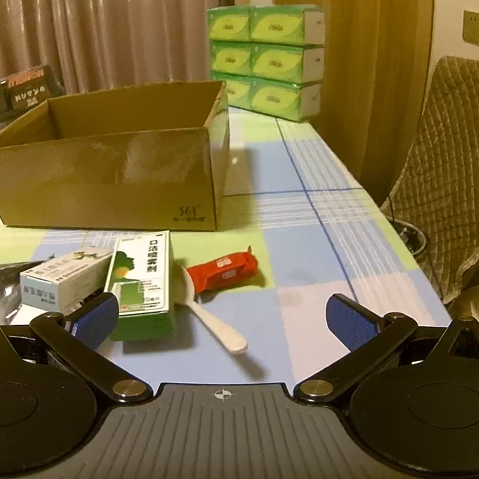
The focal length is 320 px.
- What's your best estimate of how long the red packet is?
A) 64 millimetres
B) 131 millimetres
- A
- Which object lies further away from the lens, the chair cover or the red packet?
A) the red packet
B) the chair cover
- B
- distance camera the box
A) 168 millimetres
B) 84 millimetres
C) 42 millimetres
D) 336 millimetres
- D
- Give your best guess for how wide the red packet is.
A) 61 millimetres
B) 29 millimetres
- B
